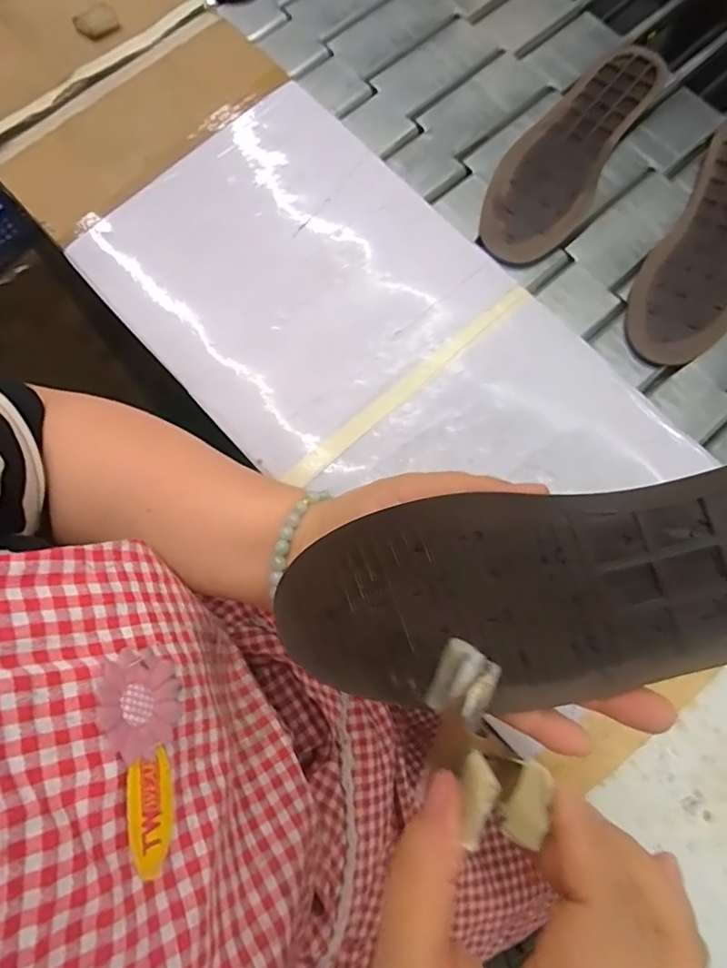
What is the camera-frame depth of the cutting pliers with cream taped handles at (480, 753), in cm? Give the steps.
Opposite edges: (449, 639), (536, 850)
True span parallel to the image plane ≈ 8.5 cm
Apparent span = √((536 − 449)² + (850 − 639)²) = 228 px
Focal length ≈ 550 px
Depth = focal length × true span / apparent span = 550 × 8.5 / 228 = 20.5 cm
